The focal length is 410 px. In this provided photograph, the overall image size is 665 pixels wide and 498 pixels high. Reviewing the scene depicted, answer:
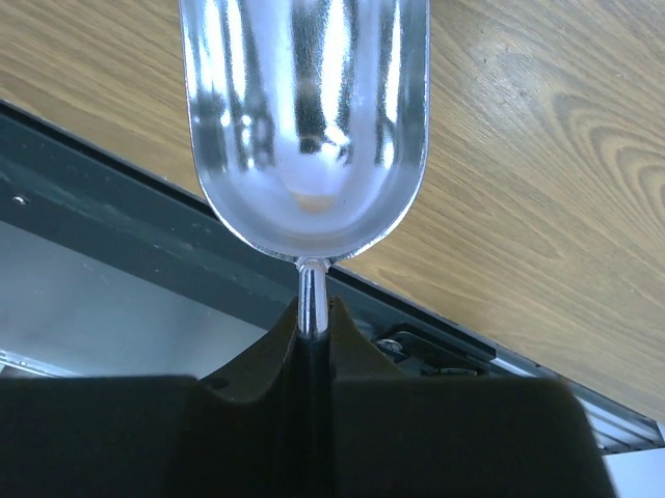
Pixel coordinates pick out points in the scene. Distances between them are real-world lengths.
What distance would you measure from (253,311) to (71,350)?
32.6 cm

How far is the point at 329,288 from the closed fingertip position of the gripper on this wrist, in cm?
20.2

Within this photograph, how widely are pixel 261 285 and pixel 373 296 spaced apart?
99 millimetres

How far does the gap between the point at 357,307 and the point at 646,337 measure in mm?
246

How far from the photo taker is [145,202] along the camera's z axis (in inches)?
11.81

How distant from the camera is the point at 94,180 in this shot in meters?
0.289

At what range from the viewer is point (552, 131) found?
210 millimetres

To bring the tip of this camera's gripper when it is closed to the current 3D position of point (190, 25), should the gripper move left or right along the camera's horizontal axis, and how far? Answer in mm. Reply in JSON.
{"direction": "left", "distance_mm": 28}

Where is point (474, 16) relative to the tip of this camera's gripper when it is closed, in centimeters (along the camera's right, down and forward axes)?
(6.6, -12.1, 2.5)

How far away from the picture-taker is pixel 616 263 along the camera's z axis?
278 mm

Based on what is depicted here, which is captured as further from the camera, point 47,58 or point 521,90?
point 47,58

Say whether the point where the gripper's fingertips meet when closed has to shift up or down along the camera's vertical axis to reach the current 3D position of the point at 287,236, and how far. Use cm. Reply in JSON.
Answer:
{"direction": "up", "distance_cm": 2.4}

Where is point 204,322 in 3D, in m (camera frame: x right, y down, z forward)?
(-0.139, 0.075, 0.430)

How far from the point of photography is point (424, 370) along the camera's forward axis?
0.426 metres

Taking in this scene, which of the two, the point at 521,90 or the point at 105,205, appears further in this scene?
the point at 105,205

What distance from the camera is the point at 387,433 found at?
31mm

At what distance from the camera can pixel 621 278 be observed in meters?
0.289

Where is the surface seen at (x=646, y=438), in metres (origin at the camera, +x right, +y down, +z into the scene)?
(0.391, 0.235, 0.506)

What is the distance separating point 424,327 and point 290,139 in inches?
12.43

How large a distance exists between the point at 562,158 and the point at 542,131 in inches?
0.88

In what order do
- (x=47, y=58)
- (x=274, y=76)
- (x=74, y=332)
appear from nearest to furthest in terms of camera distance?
(x=274, y=76) < (x=47, y=58) < (x=74, y=332)

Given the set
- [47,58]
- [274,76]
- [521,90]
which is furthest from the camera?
[47,58]

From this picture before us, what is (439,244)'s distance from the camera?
0.949 feet

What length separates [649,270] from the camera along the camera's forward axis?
278 mm

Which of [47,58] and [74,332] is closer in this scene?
[47,58]

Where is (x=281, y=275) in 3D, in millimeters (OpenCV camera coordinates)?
(-46, 21, 347)

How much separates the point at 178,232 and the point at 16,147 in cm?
11.9
